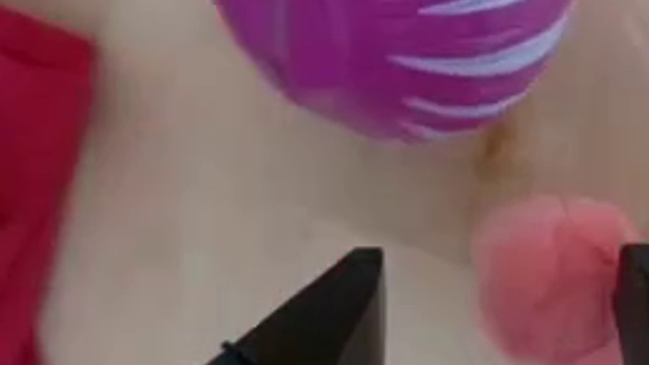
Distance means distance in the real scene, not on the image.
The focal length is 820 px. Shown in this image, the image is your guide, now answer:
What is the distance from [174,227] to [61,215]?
0.021 m

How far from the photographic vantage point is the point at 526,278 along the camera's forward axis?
0.111m

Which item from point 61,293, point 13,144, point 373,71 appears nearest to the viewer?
point 373,71

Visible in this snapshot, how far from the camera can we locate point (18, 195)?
5.37 inches

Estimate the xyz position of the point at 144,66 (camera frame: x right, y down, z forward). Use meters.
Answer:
(-0.032, -0.021, 0.151)

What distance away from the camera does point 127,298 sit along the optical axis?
6.22 inches

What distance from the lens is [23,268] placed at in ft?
0.488

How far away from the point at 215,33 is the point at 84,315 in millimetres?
59

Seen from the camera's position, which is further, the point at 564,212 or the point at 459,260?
the point at 459,260

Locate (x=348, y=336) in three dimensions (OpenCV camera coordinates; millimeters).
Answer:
(3, 14, 79)

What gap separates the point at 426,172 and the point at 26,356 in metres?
0.082

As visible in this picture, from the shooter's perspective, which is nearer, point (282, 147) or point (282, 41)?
point (282, 41)

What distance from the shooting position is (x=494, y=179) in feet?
0.445

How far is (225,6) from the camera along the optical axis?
0.354 feet

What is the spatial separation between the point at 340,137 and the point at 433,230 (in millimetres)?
23

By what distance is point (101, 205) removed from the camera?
0.157m

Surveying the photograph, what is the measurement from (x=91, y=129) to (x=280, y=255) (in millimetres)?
42

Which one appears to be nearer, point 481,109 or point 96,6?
point 481,109

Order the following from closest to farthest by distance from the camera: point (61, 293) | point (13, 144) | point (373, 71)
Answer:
1. point (373, 71)
2. point (13, 144)
3. point (61, 293)

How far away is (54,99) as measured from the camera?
5.34 inches

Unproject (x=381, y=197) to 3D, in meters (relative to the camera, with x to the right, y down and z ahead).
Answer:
(0.010, 0.003, 0.142)

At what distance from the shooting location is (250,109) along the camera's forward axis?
14.6 centimetres
